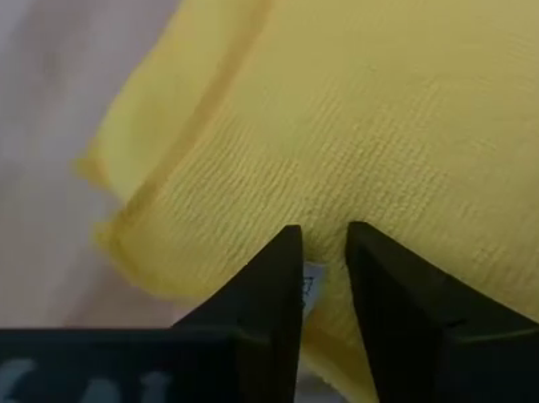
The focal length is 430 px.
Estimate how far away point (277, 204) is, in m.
0.120
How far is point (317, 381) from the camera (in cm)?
11.3
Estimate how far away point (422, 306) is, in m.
0.064
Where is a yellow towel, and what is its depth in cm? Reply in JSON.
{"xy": [429, 79], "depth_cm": 11.3}
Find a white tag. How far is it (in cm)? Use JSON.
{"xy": [313, 269], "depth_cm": 11.3}
